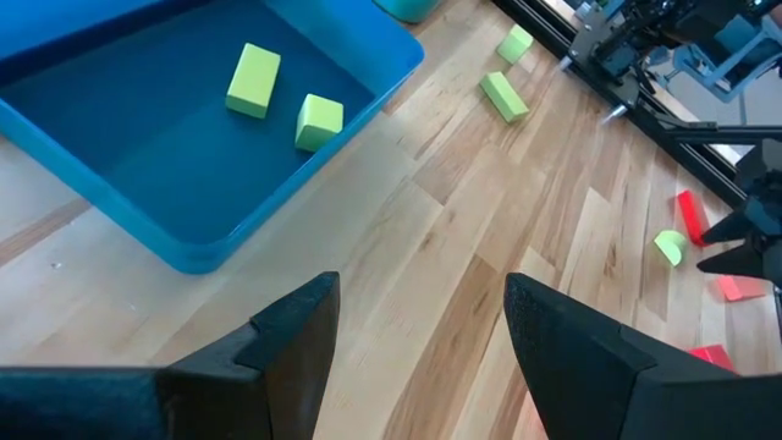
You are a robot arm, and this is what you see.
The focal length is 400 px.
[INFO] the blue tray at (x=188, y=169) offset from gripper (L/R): Left 15.1 cm
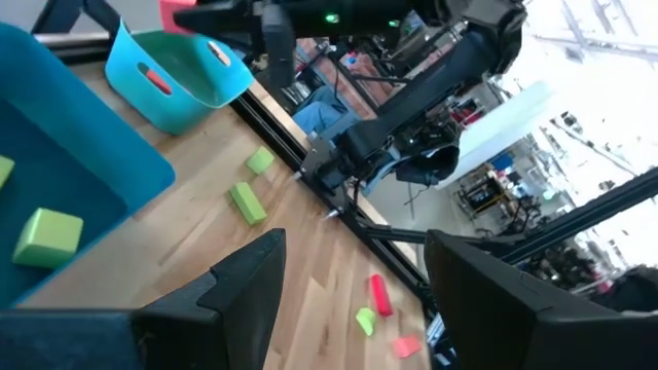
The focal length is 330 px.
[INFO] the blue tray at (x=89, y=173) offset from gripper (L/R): Left 25.0 cm
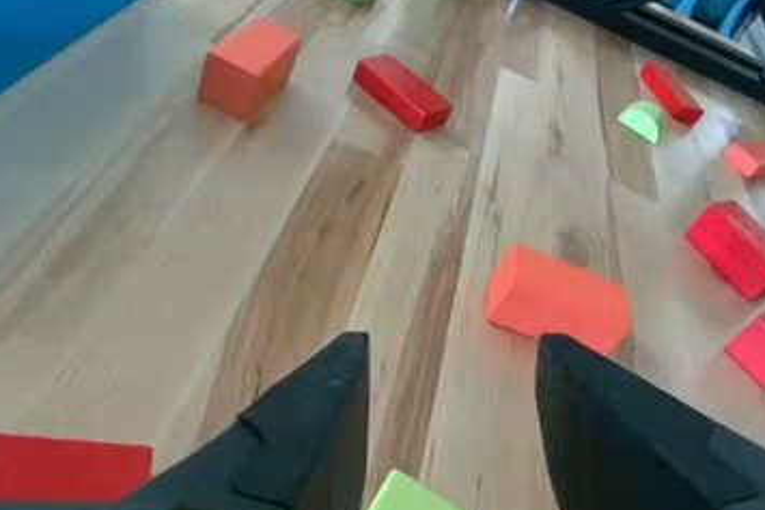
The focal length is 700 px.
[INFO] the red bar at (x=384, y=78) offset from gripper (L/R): Left 2.2 cm
